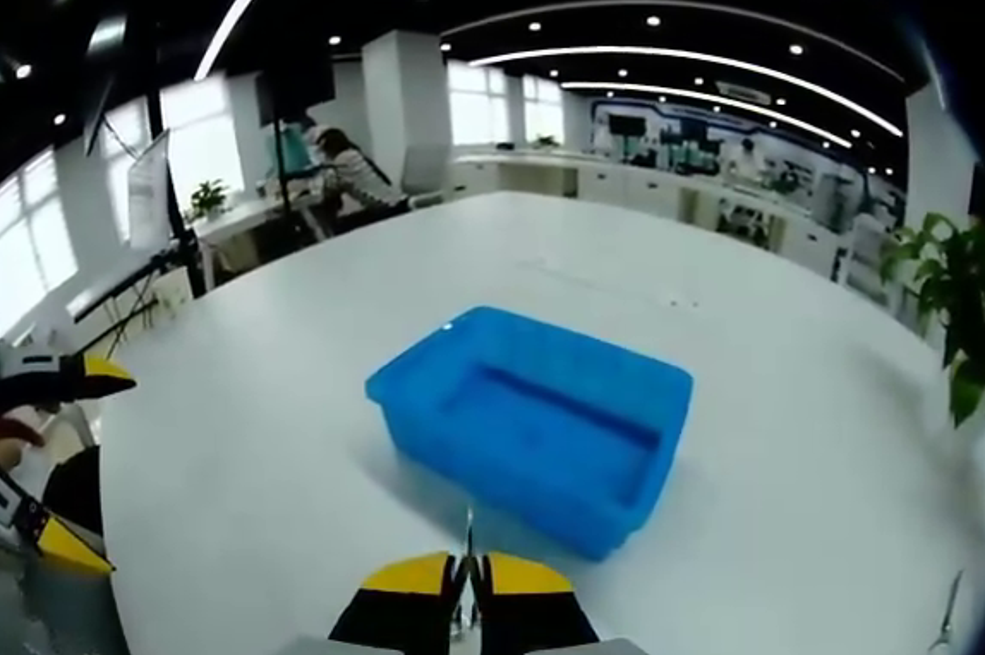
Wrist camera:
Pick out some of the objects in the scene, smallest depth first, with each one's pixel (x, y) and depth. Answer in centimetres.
blue plastic bin: [574, 434], 22.9 cm
white desk: [210, 232], 151.2 cm
white desk: [610, 172], 213.0 cm
green potted plant: [210, 198], 213.5 cm
white office chair: [424, 180], 217.3 cm
black computer monitor: [692, 129], 342.1 cm
black computer monitor: [618, 126], 401.7 cm

